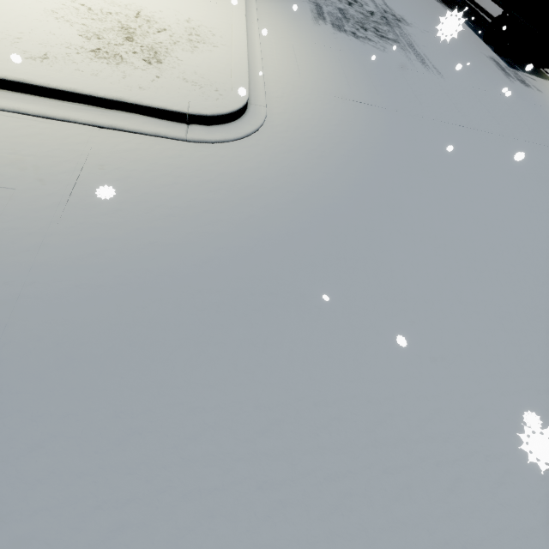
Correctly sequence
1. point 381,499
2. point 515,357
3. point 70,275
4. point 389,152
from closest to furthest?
point 381,499 < point 70,275 < point 515,357 < point 389,152

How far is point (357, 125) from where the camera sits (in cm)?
627

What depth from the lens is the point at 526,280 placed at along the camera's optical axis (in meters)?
4.86

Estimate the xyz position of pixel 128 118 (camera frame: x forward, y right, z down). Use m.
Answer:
(4.43, -2.36, -2.51)

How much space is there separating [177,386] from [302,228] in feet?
8.90

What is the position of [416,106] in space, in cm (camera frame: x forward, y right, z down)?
(761, 393, -465)

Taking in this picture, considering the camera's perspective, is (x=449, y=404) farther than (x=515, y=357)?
No

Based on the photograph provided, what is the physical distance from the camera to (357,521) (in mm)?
2494

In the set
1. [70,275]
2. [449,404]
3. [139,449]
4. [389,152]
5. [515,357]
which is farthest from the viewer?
[389,152]

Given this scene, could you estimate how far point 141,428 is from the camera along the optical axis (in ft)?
8.11

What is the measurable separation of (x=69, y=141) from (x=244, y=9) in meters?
6.75

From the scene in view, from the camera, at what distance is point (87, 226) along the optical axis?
11.0 feet

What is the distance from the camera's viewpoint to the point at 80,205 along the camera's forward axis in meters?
3.49

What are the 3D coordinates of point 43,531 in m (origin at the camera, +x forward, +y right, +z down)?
(2.02, -1.70, 1.89)

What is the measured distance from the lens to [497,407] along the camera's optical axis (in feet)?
11.2

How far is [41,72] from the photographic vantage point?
4.17 metres

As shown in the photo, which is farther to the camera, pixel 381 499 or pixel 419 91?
pixel 419 91

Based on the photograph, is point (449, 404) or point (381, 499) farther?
point (449, 404)

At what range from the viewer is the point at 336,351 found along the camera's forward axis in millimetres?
3305

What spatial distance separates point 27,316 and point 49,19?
231 inches

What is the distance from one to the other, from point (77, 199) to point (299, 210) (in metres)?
3.06

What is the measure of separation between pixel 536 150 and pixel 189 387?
11.1 meters

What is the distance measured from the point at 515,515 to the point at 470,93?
1146 centimetres
